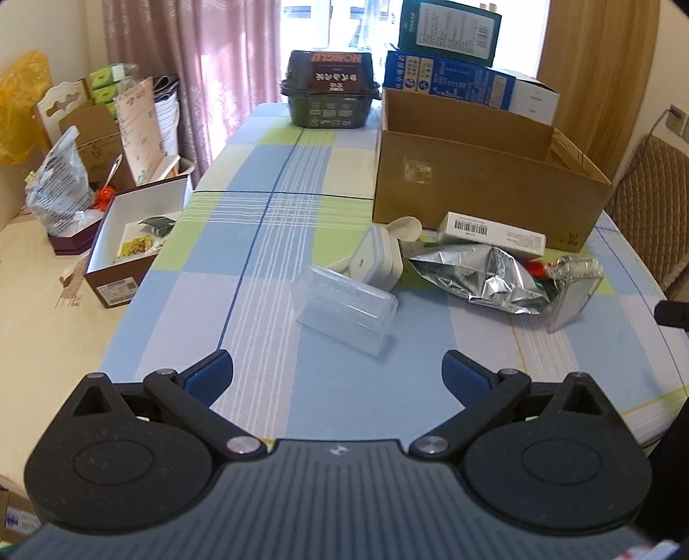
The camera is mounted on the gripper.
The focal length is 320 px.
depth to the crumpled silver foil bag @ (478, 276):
30.8 centimetres
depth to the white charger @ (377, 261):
27.0 centimetres
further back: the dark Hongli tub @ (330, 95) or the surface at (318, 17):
the surface at (318, 17)
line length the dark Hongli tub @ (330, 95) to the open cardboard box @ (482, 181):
37.9 centimetres
